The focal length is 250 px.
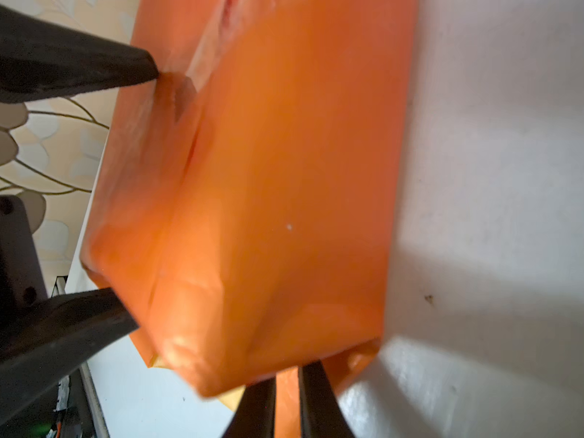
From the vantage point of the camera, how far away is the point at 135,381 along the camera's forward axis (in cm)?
22.6

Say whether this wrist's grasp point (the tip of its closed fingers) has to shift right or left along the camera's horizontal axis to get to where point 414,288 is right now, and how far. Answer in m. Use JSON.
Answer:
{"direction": "right", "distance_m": 0.049}

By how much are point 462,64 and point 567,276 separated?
0.249 feet

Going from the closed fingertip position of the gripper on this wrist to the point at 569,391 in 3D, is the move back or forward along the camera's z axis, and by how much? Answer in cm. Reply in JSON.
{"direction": "back", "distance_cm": 2.8}

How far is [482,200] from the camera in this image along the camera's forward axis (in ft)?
0.275

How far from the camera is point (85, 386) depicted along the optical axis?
295 mm

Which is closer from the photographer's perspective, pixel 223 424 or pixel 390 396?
pixel 390 396

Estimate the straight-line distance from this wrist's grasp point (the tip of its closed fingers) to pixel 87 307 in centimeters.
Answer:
8.3

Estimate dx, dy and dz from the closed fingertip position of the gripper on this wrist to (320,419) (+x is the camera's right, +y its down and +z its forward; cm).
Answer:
(1.0, -0.4, -3.6)

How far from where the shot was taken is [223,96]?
0.060 m

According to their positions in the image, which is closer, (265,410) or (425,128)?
(265,410)

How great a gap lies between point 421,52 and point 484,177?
0.058 meters

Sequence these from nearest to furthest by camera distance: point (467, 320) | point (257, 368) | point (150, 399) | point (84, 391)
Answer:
point (257, 368) < point (467, 320) < point (150, 399) < point (84, 391)

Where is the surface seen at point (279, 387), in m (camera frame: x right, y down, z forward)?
(-0.003, 0.044, 0.070)

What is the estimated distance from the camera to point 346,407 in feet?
0.339

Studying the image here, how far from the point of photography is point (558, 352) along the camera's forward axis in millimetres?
70

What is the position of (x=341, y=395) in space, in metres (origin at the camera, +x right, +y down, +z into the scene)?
(0.021, 0.070, 0.105)

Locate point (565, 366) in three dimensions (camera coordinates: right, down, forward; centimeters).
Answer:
(7.4, 3.7, 6.8)

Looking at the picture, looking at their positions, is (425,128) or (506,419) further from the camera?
(425,128)

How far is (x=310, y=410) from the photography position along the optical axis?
62 millimetres

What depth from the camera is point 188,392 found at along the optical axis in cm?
17.2

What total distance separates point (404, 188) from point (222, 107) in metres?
0.076

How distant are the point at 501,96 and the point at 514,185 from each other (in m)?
0.030

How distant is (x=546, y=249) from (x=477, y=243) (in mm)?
16

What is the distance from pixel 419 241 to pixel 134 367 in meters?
0.271

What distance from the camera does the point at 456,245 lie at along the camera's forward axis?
8.7 centimetres

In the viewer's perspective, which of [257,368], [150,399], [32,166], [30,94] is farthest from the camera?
[32,166]
